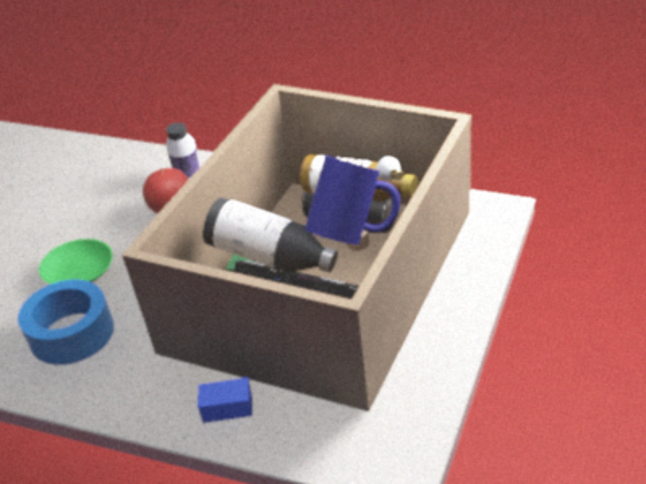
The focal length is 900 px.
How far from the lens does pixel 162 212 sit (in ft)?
3.694

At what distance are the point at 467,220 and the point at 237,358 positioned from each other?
0.422 m

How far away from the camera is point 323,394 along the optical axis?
1.081 metres

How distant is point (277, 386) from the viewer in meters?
1.110

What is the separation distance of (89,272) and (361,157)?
426 millimetres

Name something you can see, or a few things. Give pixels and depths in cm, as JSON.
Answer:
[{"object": "bottle", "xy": [182, 149], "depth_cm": 141.9}, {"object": "mug", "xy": [347, 201], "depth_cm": 107.9}]

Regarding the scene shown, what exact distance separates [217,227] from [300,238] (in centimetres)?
10.5

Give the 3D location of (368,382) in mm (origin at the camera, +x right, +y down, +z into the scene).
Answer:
(52, 164, 1040)

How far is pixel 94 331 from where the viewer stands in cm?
117.4

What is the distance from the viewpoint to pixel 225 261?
4.196 ft

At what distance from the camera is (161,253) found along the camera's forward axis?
1123 mm

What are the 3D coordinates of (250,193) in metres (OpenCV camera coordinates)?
(-0.104, -0.069, 1.307)

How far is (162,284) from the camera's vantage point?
1.073m

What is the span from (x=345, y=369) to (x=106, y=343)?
1.161 feet

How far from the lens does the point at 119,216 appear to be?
4.650 feet
